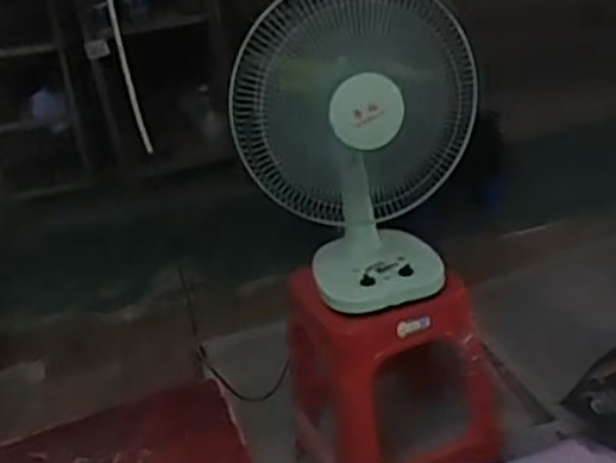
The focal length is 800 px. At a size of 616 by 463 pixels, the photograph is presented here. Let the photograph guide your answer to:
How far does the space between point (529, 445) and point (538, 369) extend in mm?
188

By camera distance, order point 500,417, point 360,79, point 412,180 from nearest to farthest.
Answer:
1. point 360,79
2. point 412,180
3. point 500,417

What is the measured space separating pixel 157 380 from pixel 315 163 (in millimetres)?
1059

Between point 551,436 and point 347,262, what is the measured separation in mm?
753

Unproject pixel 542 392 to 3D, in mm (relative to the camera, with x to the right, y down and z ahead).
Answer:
(574, 391, 1897)

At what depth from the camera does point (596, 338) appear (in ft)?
6.448

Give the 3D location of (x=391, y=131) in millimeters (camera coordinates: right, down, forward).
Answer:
(142, -167, 1328)

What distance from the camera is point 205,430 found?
701 mm

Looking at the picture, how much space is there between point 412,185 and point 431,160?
2.28 inches

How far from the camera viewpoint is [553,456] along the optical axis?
1488mm

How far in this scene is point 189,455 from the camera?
67.4 centimetres

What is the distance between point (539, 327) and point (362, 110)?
971 millimetres

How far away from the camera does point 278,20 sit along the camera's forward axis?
4.342 ft

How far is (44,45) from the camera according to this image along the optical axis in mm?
2704

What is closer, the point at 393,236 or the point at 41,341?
the point at 393,236

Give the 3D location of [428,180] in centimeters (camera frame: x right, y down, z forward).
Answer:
(21.4, -9.0, 139.2)

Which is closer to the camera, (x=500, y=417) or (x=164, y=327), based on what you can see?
(x=500, y=417)

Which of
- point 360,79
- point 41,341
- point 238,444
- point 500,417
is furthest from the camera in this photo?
point 41,341

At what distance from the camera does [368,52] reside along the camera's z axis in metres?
1.411

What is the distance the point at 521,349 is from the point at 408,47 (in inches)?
35.77

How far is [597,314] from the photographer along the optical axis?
201.4 centimetres

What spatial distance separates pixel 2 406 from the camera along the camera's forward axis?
6.740ft
